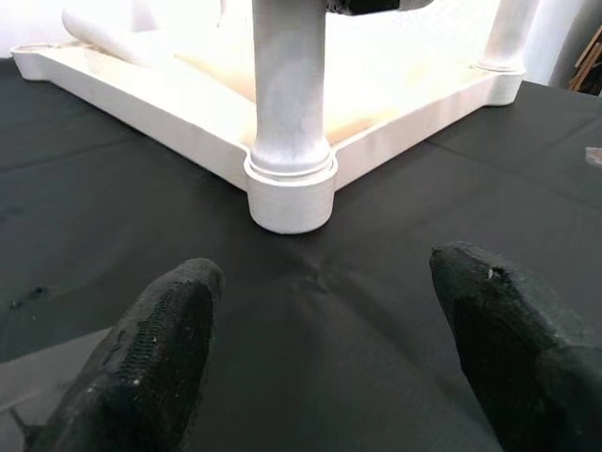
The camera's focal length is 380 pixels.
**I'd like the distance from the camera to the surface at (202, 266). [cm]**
It's 9cm away.

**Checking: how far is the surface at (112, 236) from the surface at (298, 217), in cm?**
Estimated: 12cm.

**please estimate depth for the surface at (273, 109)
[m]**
The depth is 0.20m.

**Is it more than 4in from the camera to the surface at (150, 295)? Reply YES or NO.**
NO

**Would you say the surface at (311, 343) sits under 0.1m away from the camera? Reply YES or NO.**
NO

